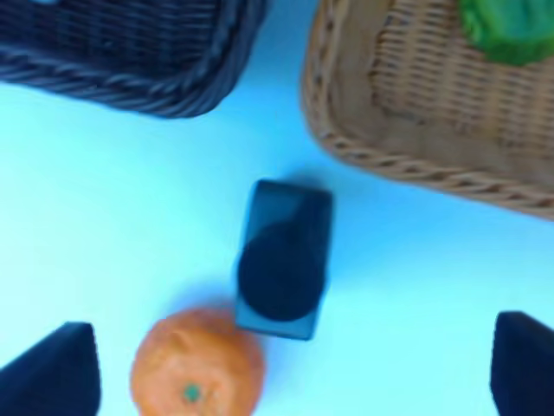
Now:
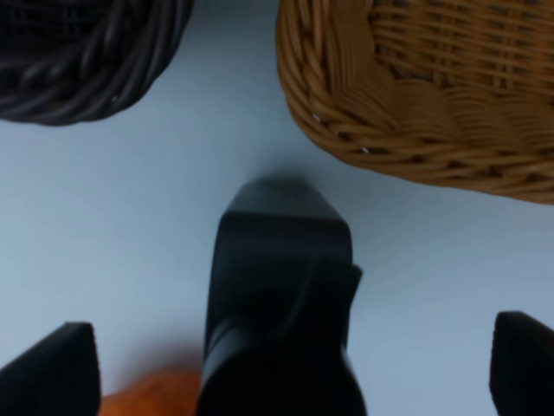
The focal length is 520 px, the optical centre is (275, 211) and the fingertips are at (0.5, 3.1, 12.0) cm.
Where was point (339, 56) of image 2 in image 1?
[342, 96]
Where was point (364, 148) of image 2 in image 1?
[354, 155]
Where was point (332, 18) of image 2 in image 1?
[338, 72]
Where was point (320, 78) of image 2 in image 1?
[326, 108]
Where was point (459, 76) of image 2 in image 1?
[431, 118]
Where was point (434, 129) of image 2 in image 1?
[404, 147]
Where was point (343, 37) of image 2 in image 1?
[344, 84]
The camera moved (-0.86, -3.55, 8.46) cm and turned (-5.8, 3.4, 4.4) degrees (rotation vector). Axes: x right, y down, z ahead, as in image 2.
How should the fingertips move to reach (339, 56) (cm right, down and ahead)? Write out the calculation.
Match in image 1: (342, 96)
Lens distortion: small
Corrected for the turn = (342, 96) rotated by (5.8, -3.4, -4.4) degrees = (301, 36)
Parallax in x = 301 - 339 = -38 px
Pixels from centre = 301 - 275 = 26 px
Depth = (focal length · move right - pixels from centre · move ahead) / parallax = (520 · (-0.86) - 26 · 8.46) / (-38) = (-447.2 - 219.96) / (-38) = -667.16 / (-38) = 17.6 cm
Right of the camera = (x - centre x) · depth / focal length = (339 - 275) · 17.6 / 520 = 2.2 cm
Down from the camera = (y - centre y) · depth / focal length = (56 - 211) · 17.6 / 520 = -5.2 cm
From the fingertips = (right, down, depth) - fingertips = (2.2, -5.2, 17.6) - (0.5, 3.1, 12.0) = (1.7, -8.3, 5.6) cm
Would the fingertips close on that exact spot? no
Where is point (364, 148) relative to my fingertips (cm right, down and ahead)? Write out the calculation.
Match in image 1: (354, 155)
Lens distortion: small
Corrected for the turn = (354, 155) rotated by (5.8, -3.4, -4.4) degrees = (317, 97)
Parallax in y = 97 - 148 = -51 px
Pixels from centre = 97 - 211 = -114 px
Depth = (focal length · move down - pixels from centre · move ahead) / parallax = (520 · (-3.55) - (-114) · 8.46) / (-51) = (-1846 - (-964.44)) / (-51) = -881.56 / (-51) = 17.3 cm
Right of the camera = (x - centre x) · depth / focal length = (364 - 275) · 17.3 / 520 = 3.0 cm
Down from the camera = (y - centre y) · depth / focal length = (148 - 211) · 17.3 / 520 = -2.1 cm
From the fingertips = (right, down, depth) - fingertips = (3.0, -2.1, 17.3) - (0.5, 3.1, 12.0) = (2.5, -5.2, 5.3) cm
Would the fingertips close on that exact spot? no
